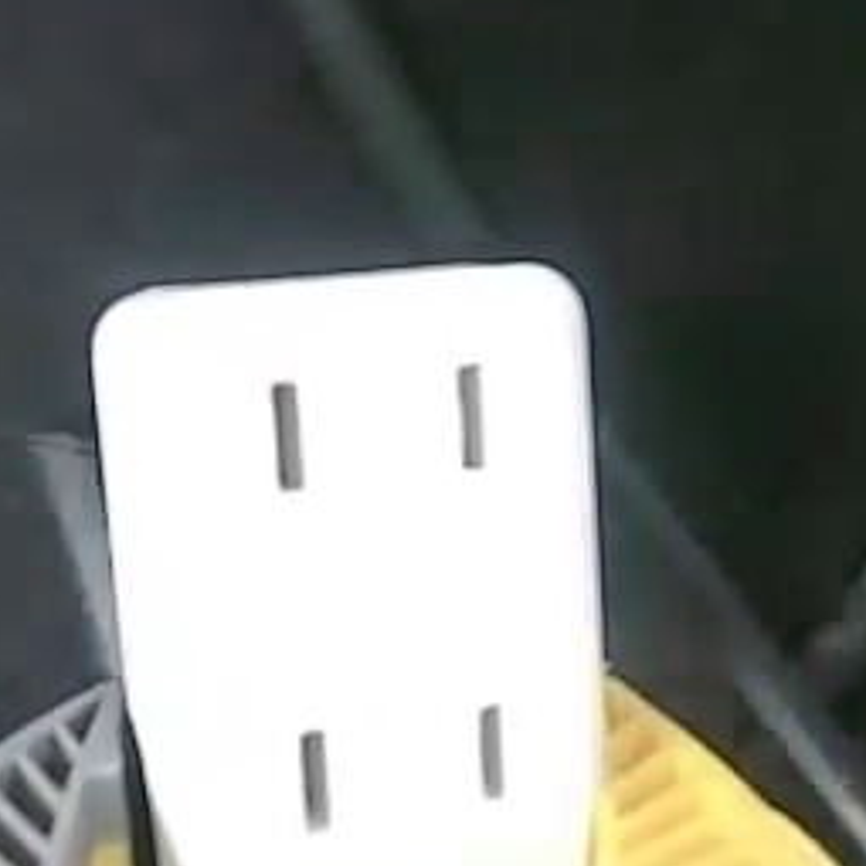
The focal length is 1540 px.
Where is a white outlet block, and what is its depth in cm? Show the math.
Pixel: (348, 460)
Edges: (127, 698), (600, 661)
Size in pixels = √((600 − 127)² + (698 − 661)²) = 474 px
Physical size ≈ 3.4 cm
Distance = focal length × physical size / size in pixels = 1540 × 3.4 / 474 = 11.0 cm
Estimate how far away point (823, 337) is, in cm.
13.3
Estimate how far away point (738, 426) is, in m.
0.14
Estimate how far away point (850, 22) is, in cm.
12.7
